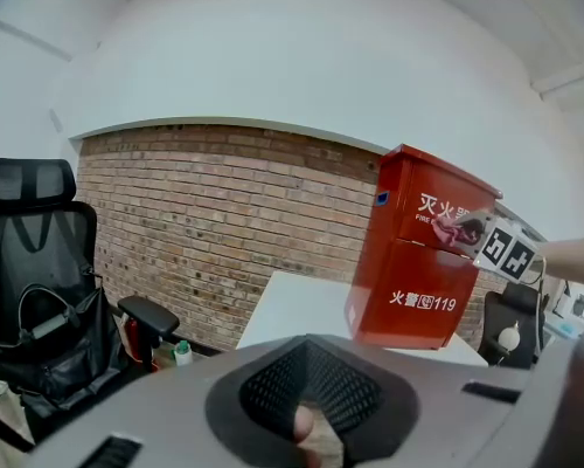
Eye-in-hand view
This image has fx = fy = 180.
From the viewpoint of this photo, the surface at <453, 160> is 26 inches away.
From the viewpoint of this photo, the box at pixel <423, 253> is 14 inches away.
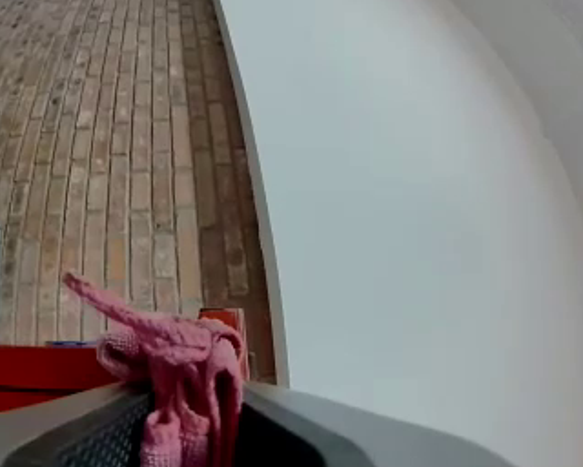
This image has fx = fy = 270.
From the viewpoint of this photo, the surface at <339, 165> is 28 inches away.
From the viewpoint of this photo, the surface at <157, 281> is 23 inches away.
